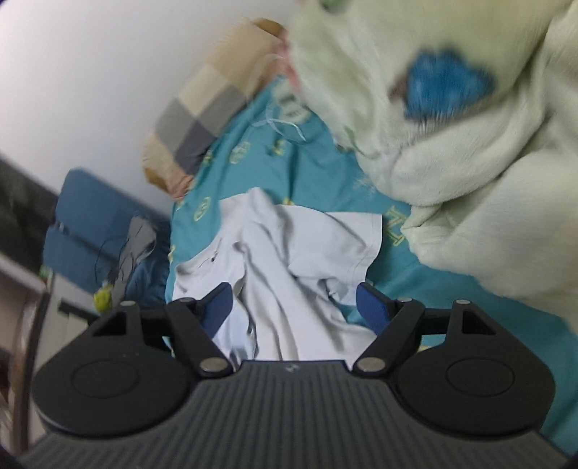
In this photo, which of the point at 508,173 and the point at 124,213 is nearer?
the point at 508,173

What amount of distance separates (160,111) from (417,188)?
3.837 feet

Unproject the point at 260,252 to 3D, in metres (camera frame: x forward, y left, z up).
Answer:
(0.391, 0.050, -0.042)

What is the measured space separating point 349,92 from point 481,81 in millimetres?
143

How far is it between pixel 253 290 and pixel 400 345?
321 millimetres

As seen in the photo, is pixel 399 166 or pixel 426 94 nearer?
pixel 426 94

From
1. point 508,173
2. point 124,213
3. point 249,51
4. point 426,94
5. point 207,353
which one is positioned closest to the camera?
point 207,353

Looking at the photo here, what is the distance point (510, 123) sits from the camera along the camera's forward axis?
10.8 centimetres

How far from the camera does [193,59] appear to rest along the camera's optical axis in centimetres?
91.2

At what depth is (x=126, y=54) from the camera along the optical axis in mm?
800

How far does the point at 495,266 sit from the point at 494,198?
0.140 feet

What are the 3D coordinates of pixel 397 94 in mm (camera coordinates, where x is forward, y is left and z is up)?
(141, -62, 79)

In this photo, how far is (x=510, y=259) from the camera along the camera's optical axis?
0.110 metres

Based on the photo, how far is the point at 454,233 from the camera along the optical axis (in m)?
0.143

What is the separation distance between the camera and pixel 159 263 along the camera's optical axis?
101.8cm

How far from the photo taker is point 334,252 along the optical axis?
0.961 feet

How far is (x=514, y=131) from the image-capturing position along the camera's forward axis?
106 millimetres

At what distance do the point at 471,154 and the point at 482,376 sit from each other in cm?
12.5

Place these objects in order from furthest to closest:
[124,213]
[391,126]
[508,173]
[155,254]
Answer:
[124,213] → [155,254] → [391,126] → [508,173]

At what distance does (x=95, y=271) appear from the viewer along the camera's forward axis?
116.8cm

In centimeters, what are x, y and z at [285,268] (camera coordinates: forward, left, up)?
(33.1, 1.1, -5.4)

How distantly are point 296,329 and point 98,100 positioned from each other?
1.252 m

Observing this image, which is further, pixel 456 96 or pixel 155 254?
pixel 155 254
